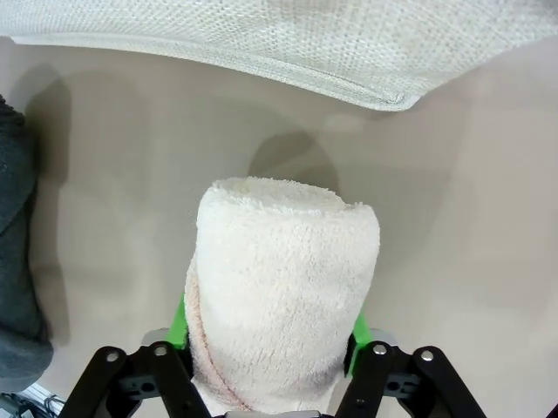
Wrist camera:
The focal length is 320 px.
Is distance camera to the spot at pixel (427, 214) smaller than 7cm?
A) No B) Yes
A
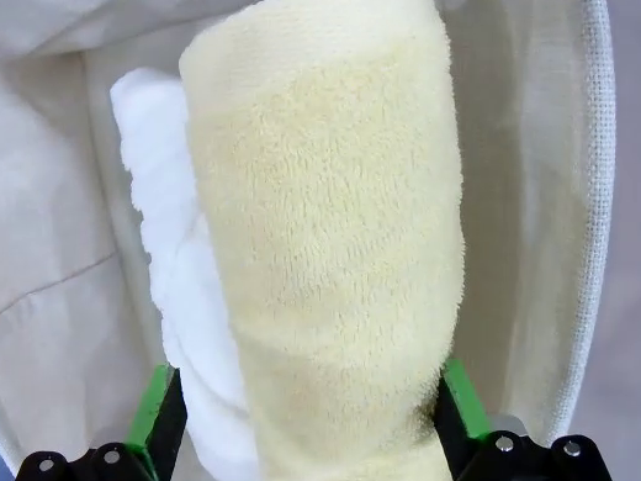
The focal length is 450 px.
Is distance camera to the white towel seen at (160, 231) smaller than 8.7cm?
A) No B) Yes
A
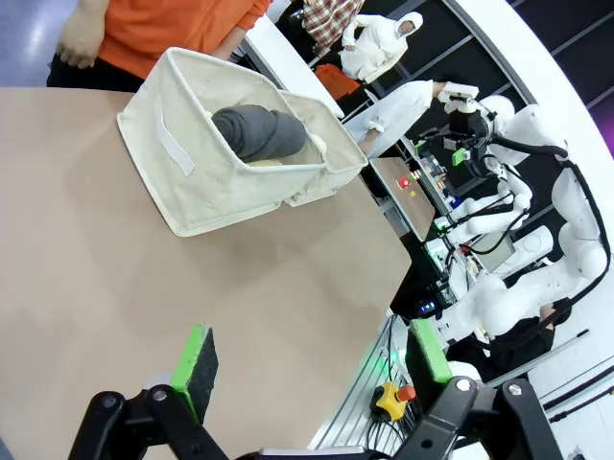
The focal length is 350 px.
Is distance camera to the basket seen at (193, 144) smaller than 16cm?
A) No B) Yes
A
